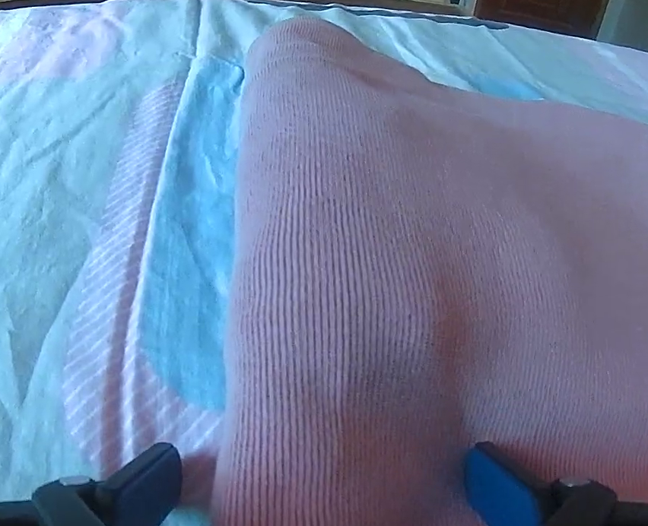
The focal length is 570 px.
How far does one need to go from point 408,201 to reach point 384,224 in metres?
0.015

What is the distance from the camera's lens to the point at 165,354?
17.8 centimetres

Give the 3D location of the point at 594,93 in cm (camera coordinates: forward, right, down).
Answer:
(40.8, 21.7, -14.2)

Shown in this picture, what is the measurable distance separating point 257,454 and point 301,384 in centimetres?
1.9

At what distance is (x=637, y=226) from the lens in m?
0.214

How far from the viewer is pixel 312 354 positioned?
134 millimetres

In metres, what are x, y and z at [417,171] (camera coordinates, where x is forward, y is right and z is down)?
(0.184, 0.031, -0.031)

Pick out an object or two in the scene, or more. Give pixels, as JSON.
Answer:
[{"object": "folded pink ribbed knit garment", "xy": [453, 261]}]

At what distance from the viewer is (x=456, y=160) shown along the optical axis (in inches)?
7.89

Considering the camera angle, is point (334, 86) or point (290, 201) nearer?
point (290, 201)

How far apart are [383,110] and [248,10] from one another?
0.290 m

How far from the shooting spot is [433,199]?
0.178 m

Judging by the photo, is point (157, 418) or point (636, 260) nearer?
point (157, 418)

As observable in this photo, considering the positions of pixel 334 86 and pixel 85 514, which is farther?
pixel 334 86

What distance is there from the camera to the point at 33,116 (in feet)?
0.957

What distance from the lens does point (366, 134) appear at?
19.0 cm

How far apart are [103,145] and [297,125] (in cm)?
13.1

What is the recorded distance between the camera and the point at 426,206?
0.173 m
